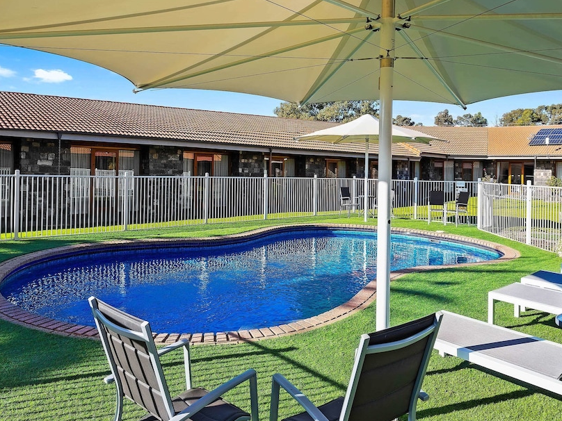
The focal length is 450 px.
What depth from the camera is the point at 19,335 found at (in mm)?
4731

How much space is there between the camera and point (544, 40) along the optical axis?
4.19 meters

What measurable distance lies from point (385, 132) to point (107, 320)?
7.15ft

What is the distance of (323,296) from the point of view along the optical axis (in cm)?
749

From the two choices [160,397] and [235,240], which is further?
[235,240]

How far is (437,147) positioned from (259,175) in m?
15.4

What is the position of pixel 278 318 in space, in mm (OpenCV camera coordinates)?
(-31, 1534, 6420)

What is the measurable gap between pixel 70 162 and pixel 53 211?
6.02ft

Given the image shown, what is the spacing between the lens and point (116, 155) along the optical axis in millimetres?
17205

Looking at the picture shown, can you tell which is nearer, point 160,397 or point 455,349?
point 160,397

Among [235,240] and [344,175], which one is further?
[344,175]

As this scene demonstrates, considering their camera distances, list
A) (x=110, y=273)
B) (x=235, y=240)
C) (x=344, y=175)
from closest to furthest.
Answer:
1. (x=110, y=273)
2. (x=235, y=240)
3. (x=344, y=175)

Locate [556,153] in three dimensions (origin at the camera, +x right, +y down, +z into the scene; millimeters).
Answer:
(17643, -3639, 28202)

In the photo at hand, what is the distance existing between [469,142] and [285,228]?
24.0 m

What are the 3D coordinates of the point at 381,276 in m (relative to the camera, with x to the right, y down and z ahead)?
(0.75, 0.49, 3.33)

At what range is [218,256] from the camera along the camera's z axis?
1105 centimetres

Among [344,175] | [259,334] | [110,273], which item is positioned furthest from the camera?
[344,175]

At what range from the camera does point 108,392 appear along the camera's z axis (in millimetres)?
3546

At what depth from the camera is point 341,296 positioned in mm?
7473

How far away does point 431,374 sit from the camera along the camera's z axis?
3.76 meters

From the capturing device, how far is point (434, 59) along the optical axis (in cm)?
508

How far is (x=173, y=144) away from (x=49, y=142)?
403cm

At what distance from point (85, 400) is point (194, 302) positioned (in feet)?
12.5
